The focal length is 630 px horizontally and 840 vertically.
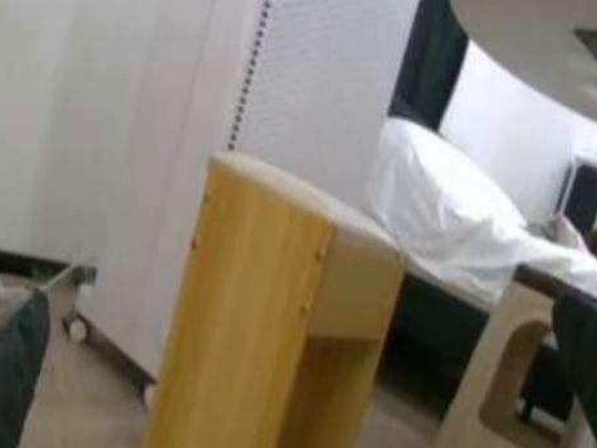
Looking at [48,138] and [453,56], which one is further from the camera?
[453,56]

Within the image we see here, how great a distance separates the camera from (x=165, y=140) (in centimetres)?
130.6

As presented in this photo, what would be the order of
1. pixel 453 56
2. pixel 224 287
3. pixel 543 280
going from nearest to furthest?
pixel 224 287, pixel 543 280, pixel 453 56

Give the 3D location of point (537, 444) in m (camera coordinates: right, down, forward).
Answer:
(0.601, 0.420, 1.581)

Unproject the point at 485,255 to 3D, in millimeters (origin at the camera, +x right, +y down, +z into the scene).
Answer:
(641, 86, 2202)

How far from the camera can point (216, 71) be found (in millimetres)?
1241

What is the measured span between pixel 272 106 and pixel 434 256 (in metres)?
1.19

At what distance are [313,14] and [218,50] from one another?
0.21 metres

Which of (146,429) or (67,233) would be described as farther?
(67,233)

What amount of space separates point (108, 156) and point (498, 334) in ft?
3.71

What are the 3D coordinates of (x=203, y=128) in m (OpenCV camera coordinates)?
(-0.188, -0.140, 1.243)

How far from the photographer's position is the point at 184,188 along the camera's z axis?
1.26 meters

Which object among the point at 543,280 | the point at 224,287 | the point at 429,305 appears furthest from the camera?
the point at 429,305

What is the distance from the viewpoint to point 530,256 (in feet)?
6.69

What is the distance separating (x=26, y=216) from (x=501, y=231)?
4.970 feet

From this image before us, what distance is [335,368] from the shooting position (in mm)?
1220

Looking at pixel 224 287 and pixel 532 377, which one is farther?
pixel 532 377

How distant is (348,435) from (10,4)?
1.09 meters

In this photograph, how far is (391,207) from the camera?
7.846 ft

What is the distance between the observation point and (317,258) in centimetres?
91.8

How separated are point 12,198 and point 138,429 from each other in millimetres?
713

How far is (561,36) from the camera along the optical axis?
100.0cm

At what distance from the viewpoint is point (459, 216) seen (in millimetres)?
2269
